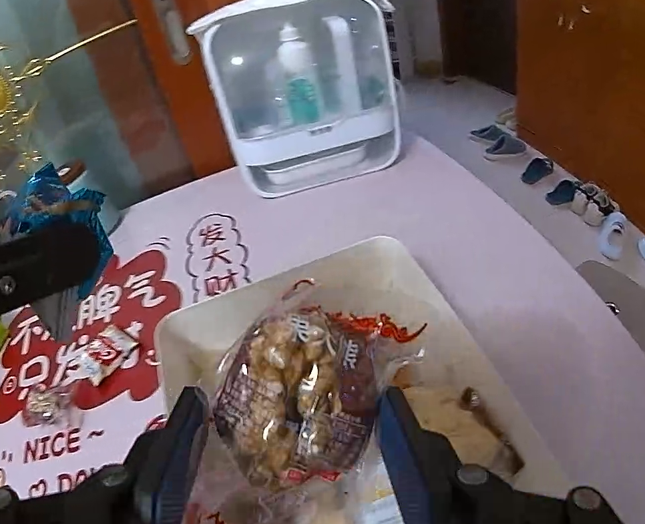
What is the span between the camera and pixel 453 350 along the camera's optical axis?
1.068ft

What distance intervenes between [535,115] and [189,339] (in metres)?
2.120

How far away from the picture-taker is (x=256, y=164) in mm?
569

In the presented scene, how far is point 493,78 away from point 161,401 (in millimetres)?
3116

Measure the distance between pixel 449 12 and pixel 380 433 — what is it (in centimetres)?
334.6

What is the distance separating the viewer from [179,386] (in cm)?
32.9

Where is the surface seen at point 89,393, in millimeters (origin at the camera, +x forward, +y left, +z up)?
(408, 275, -154)

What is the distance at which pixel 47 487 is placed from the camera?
0.318 m

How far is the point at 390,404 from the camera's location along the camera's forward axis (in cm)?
10.7

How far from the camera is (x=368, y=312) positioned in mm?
123

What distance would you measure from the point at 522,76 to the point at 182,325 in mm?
2150

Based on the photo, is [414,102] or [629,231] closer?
[629,231]

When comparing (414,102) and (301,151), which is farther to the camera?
(414,102)

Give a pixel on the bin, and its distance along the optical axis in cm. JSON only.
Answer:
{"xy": [457, 324], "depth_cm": 30.5}

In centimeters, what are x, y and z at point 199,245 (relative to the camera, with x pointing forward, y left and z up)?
(57.7, 17.8, 2.6)

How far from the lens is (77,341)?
475mm

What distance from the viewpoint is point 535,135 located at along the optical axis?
6.294 feet

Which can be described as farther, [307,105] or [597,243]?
[597,243]
